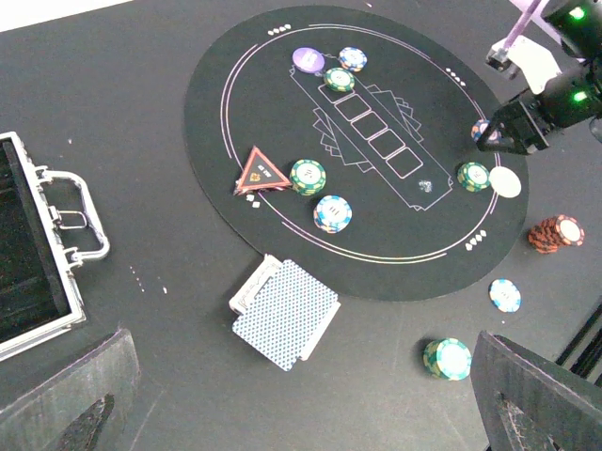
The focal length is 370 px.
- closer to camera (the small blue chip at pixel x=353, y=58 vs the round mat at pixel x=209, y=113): the round mat
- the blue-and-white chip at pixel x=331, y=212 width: 0.041 meters
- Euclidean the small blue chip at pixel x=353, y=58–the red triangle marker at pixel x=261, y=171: 0.249 meters
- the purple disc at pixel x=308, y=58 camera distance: 0.530 meters
